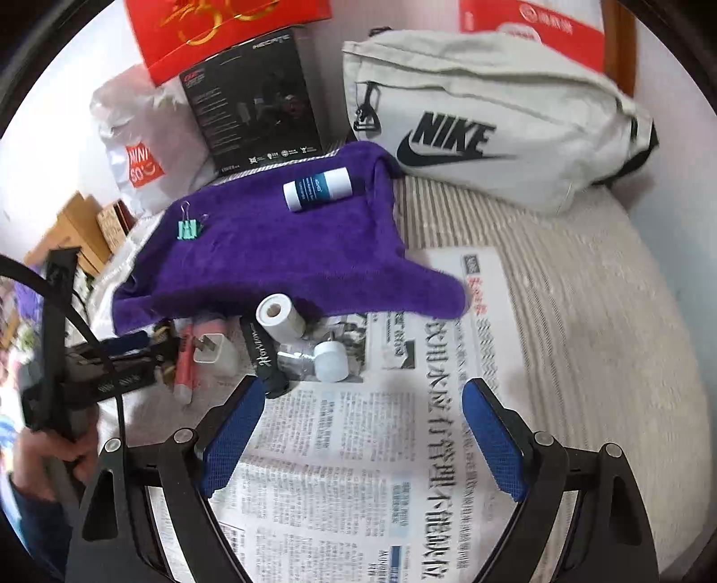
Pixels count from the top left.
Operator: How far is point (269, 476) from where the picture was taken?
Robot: Looking through the camera, point (269, 476) is about 14.9cm away.
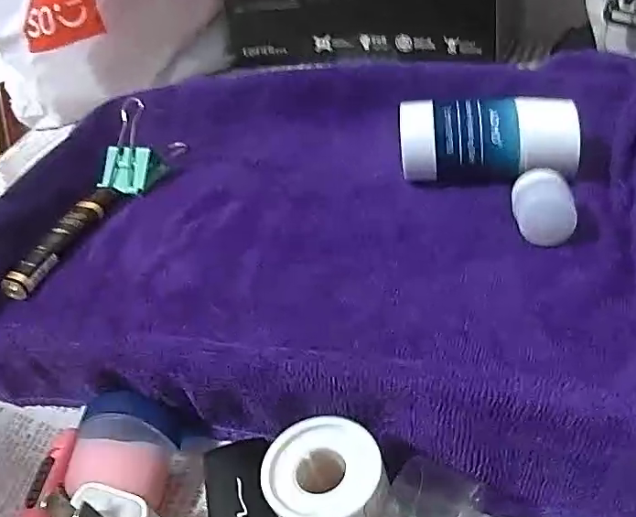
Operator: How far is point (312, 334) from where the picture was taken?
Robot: Looking through the camera, point (312, 334) is about 19.0cm away.
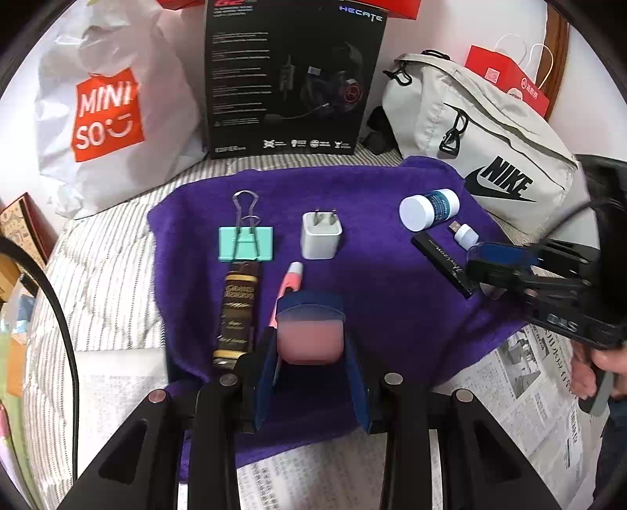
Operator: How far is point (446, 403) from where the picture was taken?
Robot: Looking through the camera, point (446, 403) is about 6.6cm away.
